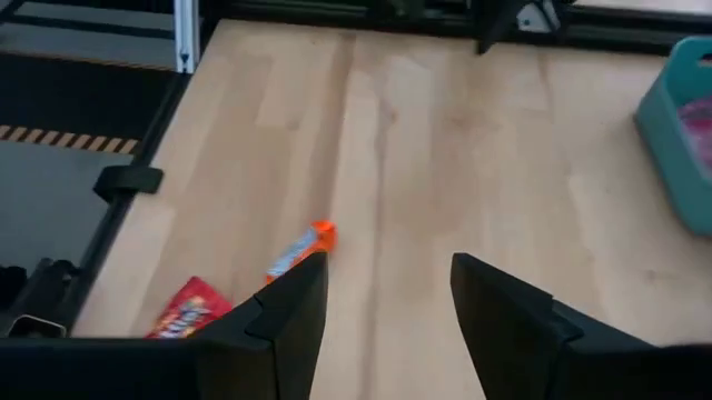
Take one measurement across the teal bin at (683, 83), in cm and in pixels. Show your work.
Real size ~ 16.0 cm
Edges: (673, 48), (673, 207)
Size in pixels = 207 - 48 = 159 px
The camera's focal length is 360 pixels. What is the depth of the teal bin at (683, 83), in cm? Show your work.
Distance = focal length * real size / size in pixels = 360 * 16.0 / 159 = 36.2 cm
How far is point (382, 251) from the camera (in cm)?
31.4
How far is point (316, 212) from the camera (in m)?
0.331
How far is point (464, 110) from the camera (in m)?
0.405
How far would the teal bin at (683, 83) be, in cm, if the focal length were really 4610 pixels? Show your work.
Distance = focal length * real size / size in pixels = 4610 * 16.0 / 159 = 463.9 cm
